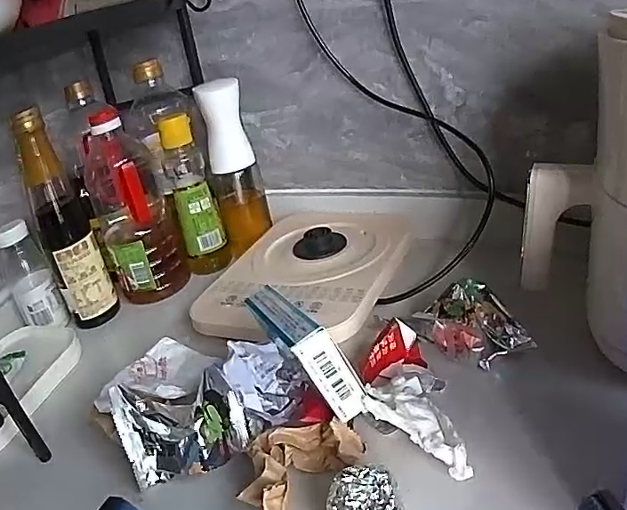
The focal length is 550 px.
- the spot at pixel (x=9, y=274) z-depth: 563 mm
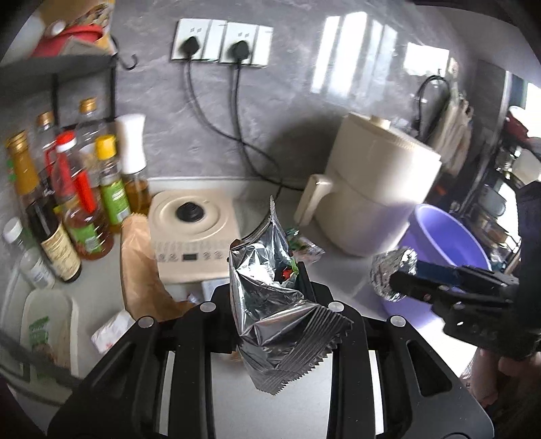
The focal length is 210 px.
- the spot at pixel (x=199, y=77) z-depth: 305 mm
